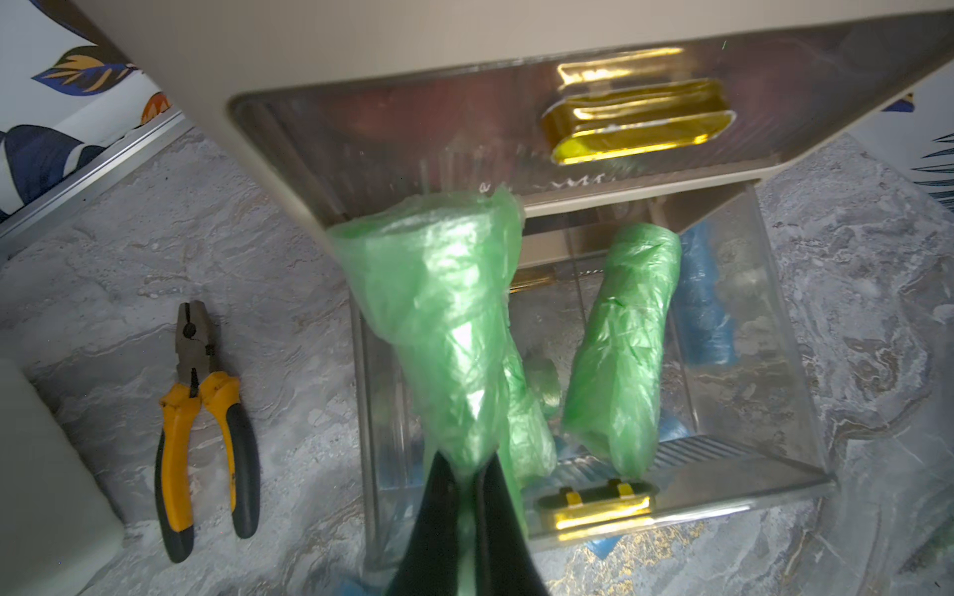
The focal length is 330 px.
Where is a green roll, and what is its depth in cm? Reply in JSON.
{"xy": [611, 410], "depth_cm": 14.9}
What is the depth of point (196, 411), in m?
0.247
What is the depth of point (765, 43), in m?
0.076
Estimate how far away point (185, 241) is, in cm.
28.5
